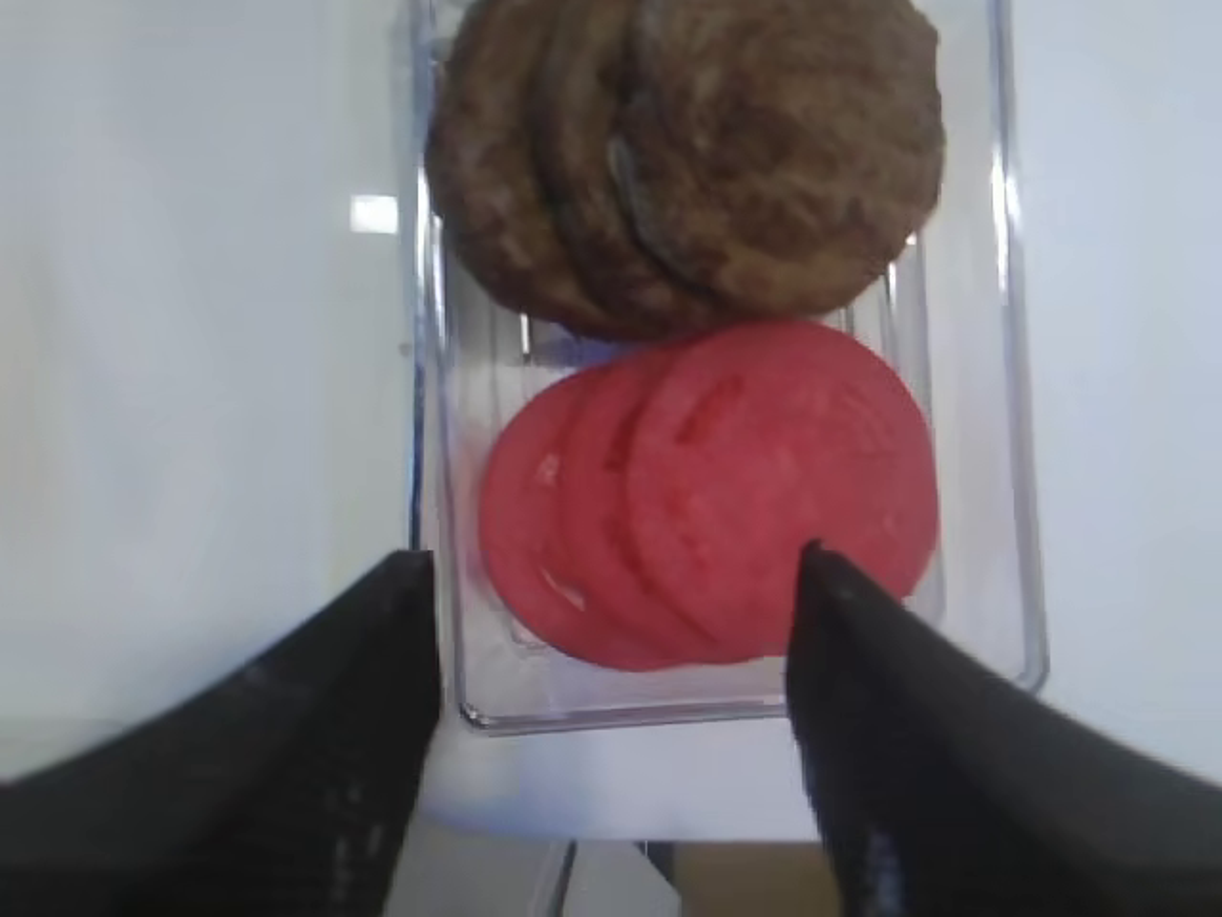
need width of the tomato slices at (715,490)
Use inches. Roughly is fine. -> 3 in
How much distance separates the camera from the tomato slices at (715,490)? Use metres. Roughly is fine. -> 0.23 m
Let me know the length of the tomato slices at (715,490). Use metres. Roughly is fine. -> 0.12 m
